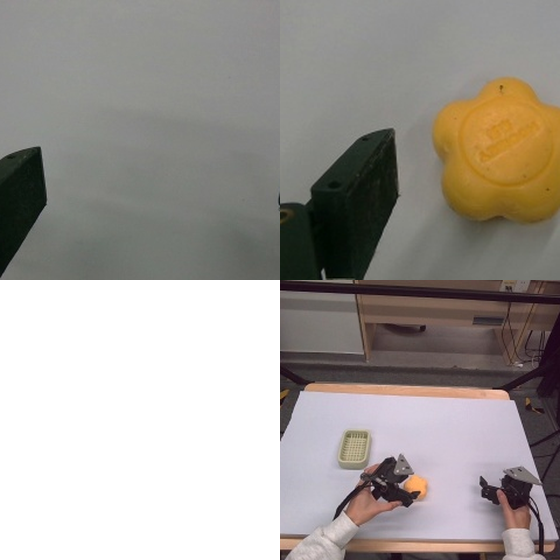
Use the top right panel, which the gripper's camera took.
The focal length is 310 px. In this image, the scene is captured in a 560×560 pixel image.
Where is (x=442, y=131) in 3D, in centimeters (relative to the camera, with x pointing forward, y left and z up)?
(13.0, -1.0, 0.4)

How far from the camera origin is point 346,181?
0.243 ft

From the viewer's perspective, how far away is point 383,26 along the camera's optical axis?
0.198 meters

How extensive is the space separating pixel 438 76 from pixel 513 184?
86 mm

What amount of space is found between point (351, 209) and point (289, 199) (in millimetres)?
108

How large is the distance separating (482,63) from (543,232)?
0.097m

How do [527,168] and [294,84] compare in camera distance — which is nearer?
[527,168]

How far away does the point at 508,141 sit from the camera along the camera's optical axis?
0.393ft

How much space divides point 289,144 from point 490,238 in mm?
117

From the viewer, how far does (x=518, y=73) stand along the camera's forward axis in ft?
0.550

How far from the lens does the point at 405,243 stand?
147 mm

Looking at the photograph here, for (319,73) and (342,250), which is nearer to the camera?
(342,250)

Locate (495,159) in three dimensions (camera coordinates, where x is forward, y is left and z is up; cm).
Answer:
(11.8, -3.0, -0.8)

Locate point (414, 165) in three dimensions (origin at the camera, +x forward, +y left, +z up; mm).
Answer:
(160, 2, -13)

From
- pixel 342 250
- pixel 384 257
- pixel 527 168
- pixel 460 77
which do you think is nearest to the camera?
pixel 342 250

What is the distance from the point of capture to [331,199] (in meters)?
0.071

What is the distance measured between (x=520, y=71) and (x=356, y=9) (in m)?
0.115

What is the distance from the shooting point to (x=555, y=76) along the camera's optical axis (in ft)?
0.534

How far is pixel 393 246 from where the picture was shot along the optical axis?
14.8cm

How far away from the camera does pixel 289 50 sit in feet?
0.667

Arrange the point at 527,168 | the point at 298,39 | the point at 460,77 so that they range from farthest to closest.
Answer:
the point at 298,39
the point at 460,77
the point at 527,168

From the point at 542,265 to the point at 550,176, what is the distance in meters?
0.046

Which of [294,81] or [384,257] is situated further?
[294,81]
